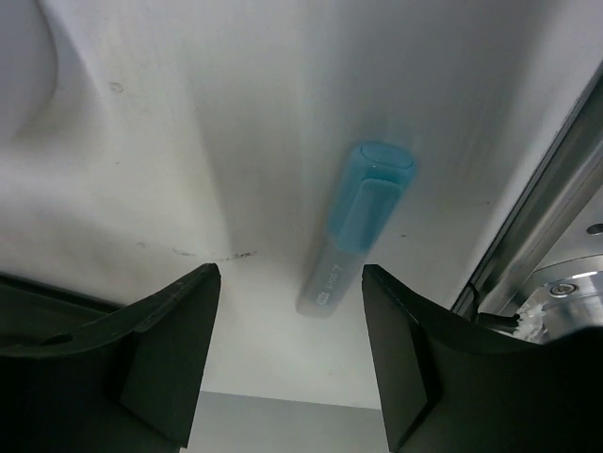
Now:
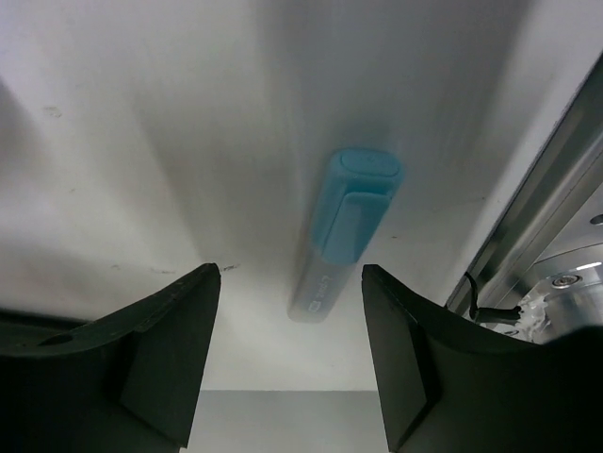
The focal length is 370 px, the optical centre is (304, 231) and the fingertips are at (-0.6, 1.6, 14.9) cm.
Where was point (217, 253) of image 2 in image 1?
[237, 237]
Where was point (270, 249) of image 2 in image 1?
[287, 237]
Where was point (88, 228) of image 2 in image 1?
[124, 203]
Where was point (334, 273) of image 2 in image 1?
[345, 263]
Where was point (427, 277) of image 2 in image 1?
[432, 282]
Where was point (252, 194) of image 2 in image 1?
[278, 179]
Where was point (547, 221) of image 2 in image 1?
[548, 230]
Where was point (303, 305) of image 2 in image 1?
[312, 296]
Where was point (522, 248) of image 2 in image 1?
[523, 258]
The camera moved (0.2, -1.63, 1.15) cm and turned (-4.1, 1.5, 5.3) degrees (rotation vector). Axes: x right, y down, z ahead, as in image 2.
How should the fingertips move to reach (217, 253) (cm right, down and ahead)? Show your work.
In image 1: (237, 237)
Lens distortion: small
Corrected for the turn = (237, 237) rotated by (4.1, -1.5, -5.3) degrees = (227, 217)
Shift in y = 217 - 253 = -36 px
Pixels from centre = 217 - 231 = -14 px
Depth = (focal length × move down - pixels from centre × move ahead) / shift = (370 × (-1.63) - (-14) × 1.15) / (-36) = (-603.1 - (-16.1)) / (-36) = -587 / (-36) = 16.3 cm
Right of the camera = (x - centre x) × depth / focal length = (217 - 304) × 16.3 / 370 = -3.8 cm
Down from the camera = (y - centre y) × depth / focal length = (253 - 231) × 16.3 / 370 = 1.0 cm
From the fingertips = (right, down, depth) - fingertips = (-3.8, 1.0, 16.3) - (-0.6, 1.6, 14.9) = (-3.2, -0.6, 1.4) cm
Would the fingertips close on that exact spot? maybe
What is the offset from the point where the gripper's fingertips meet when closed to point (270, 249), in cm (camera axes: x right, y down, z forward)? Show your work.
In image 1: (287, 237)
Lens distortion: small
Corrected for the turn = (287, 237) rotated by (4.1, -1.5, -5.3) degrees = (277, 213)
Shift in y = 213 - 249 = -36 px
Pixels from centre = 213 - 231 = -18 px
Depth = (focal length × move down - pixels from centre × move ahead) / shift = (370 × (-1.63) - (-18) × 1.15) / (-36) = (-603.1 - (-20.7)) / (-36) = -582.4 / (-36) = 16.2 cm
Right of the camera = (x - centre x) × depth / focal length = (270 - 304) × 16.2 / 370 = -1.5 cm
Down from the camera = (y - centre y) × depth / focal length = (249 - 231) × 16.2 / 370 = 0.8 cm
From the fingertips = (right, down, depth) - fingertips = (-1.5, 0.8, 16.2) - (-0.6, 1.6, 14.9) = (-0.9, -0.8, 1.3) cm
Would the fingertips close on that exact spot? maybe
